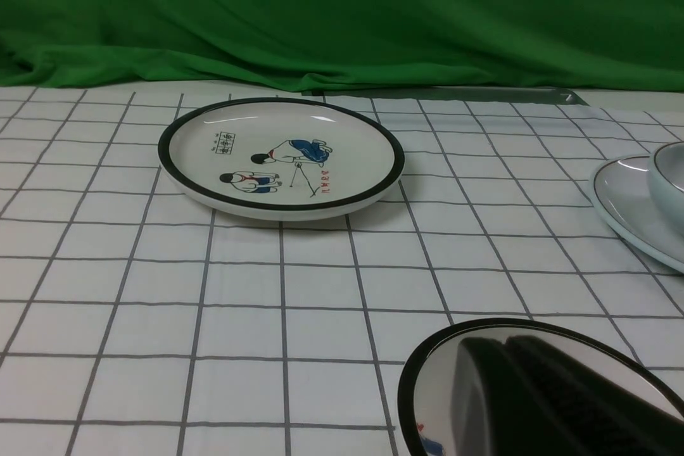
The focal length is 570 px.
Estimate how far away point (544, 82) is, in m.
0.64
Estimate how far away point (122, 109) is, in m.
0.54
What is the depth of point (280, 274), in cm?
35.3
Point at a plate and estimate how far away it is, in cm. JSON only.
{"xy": [275, 159], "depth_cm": 46.3}
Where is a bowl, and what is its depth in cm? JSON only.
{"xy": [667, 160], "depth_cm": 40.4}
